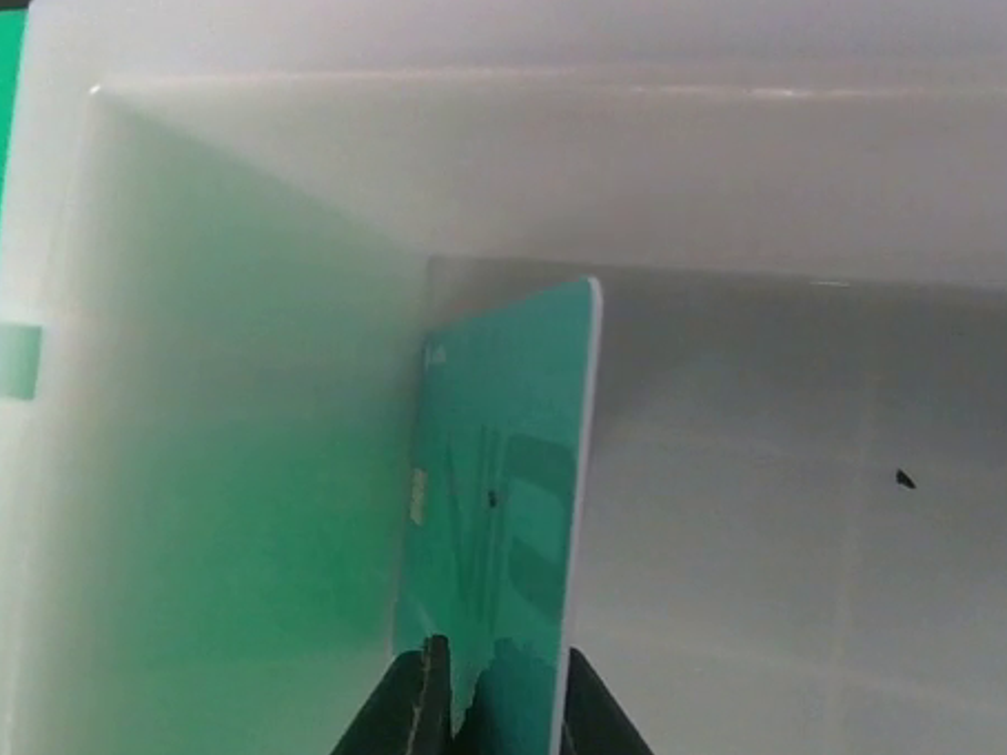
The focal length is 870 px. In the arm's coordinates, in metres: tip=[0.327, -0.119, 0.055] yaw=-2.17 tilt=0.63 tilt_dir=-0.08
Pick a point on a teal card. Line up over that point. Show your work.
Teal card: at (506, 500)
Spot straight below the gripper: (488, 693)
Gap right in the image ≈ 0.003 m
Gap up in the image ≈ 0.022 m
Image right, in the arm's axes = (cos(yaw), sin(yaw)) = (cos(-2.17), sin(-2.17)) = (-0.564, -0.826)
Image up, in the arm's axes = (-sin(yaw), cos(yaw)) = (0.826, -0.564)
Move = gap right × image right + gap up × image up = 0.003 × (-0.564, -0.826) + 0.022 × (0.826, -0.564) = (0.016, -0.015) m
Target = tip + move = (0.327, -0.119) + (0.016, -0.015) = (0.343, -0.134) m
Distance to move = √(0.016² + (-0.015)²) = 0.022 m
Lined up to begin with (within 0.02 m)? 0.022 ≥ 0.02, so no
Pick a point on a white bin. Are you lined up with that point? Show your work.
White bin: at (209, 300)
Spot straight below the gripper: (488, 693)
Gap right in the image ≈ -0.026 m
Gap up in the image ≈ 0.043 m
Image right, in the arm's axes = (cos(yaw), sin(yaw)) = (cos(-2.17), sin(-2.17)) = (-0.564, -0.826)
Image up, in the arm's axes = (-sin(yaw), cos(yaw)) = (0.826, -0.564)
Move = gap right × image right + gap up × image up = -0.026 × (-0.564, -0.826) + 0.043 × (0.826, -0.564) = (0.050, -0.003) m
Target = tip + move = (0.327, -0.119) + (0.050, -0.003) = (0.377, -0.122) m
Distance to move = √(0.050² + (-0.003)²) = 0.050 m
Lined up (within 0.02 m)? 0.050 ≥ 0.02, so no
